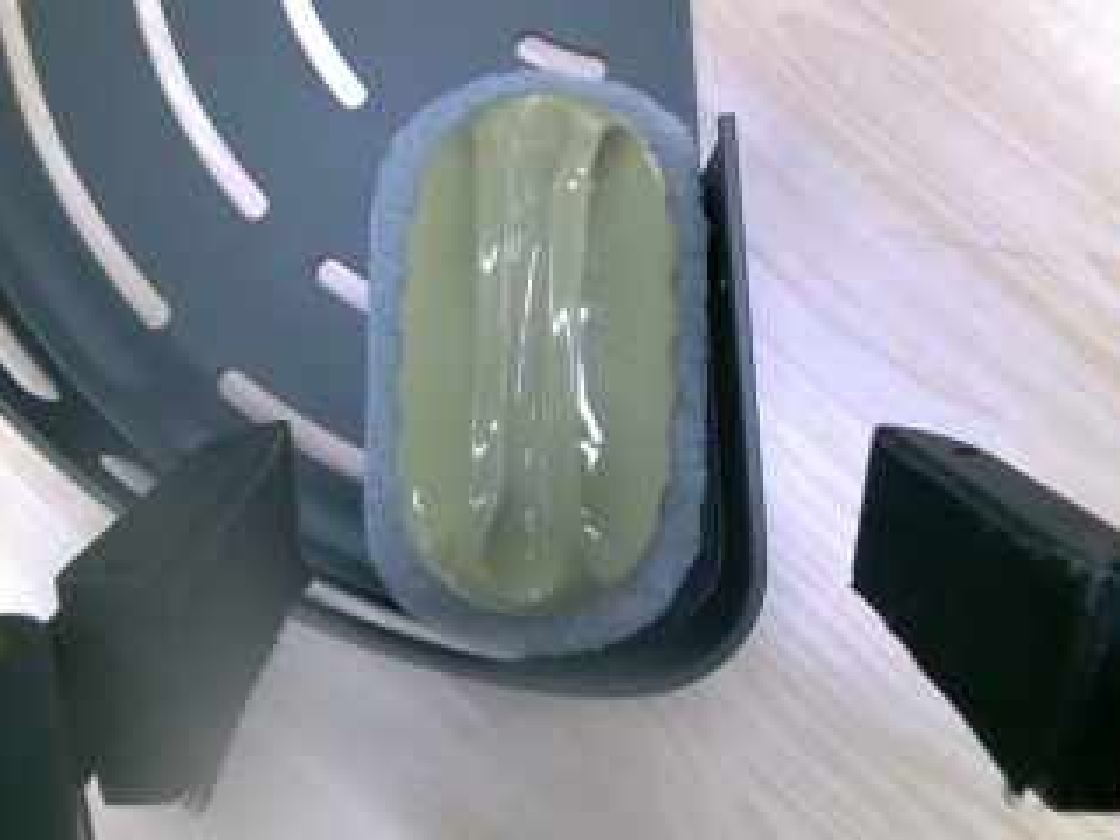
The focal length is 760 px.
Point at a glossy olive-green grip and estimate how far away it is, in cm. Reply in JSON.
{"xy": [540, 292], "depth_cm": 15.7}
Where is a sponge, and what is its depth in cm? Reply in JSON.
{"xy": [540, 558], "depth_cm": 15.6}
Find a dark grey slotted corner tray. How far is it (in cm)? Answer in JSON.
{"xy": [260, 323], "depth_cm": 20.7}
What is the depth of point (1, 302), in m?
0.203
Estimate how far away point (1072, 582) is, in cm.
6.4
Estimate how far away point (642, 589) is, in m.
0.171
